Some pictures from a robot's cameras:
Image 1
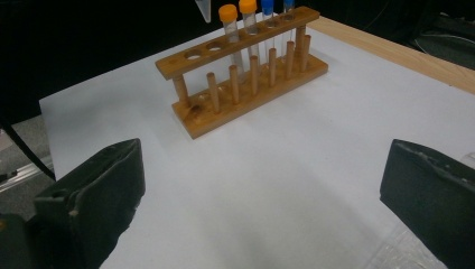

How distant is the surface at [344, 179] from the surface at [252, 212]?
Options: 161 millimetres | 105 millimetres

105 millimetres

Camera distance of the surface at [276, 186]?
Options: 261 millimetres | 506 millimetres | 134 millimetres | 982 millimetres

261 millimetres

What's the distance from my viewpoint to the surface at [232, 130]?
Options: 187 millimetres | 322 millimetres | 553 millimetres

322 millimetres

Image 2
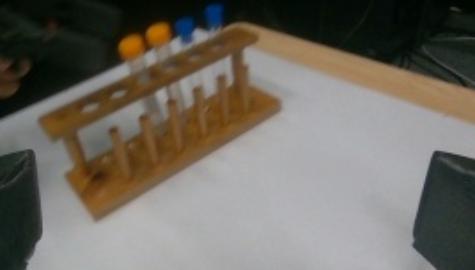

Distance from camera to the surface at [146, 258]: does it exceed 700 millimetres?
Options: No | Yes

No

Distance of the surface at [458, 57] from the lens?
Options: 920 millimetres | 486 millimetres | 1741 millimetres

1741 millimetres

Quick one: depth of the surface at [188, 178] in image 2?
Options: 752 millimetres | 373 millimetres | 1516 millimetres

373 millimetres

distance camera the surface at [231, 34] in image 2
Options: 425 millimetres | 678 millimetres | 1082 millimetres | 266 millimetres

425 millimetres

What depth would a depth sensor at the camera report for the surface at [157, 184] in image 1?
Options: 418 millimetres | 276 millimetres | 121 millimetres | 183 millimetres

276 millimetres

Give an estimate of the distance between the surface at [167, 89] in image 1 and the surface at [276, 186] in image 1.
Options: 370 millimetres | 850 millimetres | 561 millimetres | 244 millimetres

244 millimetres

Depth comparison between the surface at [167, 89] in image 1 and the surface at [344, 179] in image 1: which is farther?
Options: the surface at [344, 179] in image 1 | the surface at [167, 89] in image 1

the surface at [167, 89] in image 1

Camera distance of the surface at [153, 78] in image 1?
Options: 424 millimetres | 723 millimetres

424 millimetres

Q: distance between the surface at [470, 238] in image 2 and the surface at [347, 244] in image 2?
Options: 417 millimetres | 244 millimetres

244 millimetres

